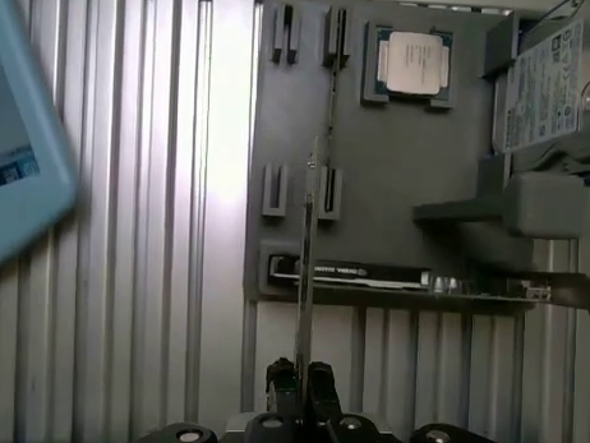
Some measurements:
At what distance from the camera does the spot at pixel 266,198 appear (centimetres)? Roughly 33.4 centimeters
At what distance from the camera does the spot at pixel 574,189 appear (centimetres)? Roughly 22.9 centimeters
At what distance from the camera does the spot at pixel 231,268 appear (centimetres)? Roughly 35.2 centimeters
At what distance from the camera does the spot at pixel 102,65 appear (centimetres)? Roughly 34.6 centimeters
At what distance from the camera does the spot at pixel 46,344 appear (centimetres)? Roughly 33.4 centimeters
